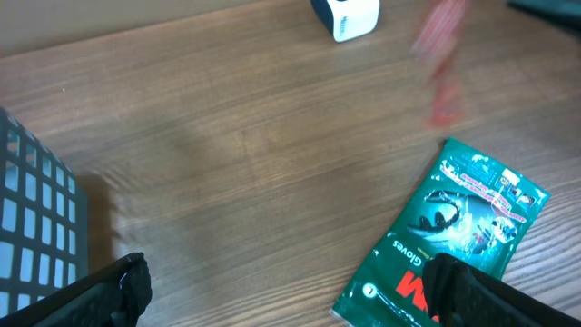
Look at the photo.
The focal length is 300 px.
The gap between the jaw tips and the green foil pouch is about 348 millimetres.
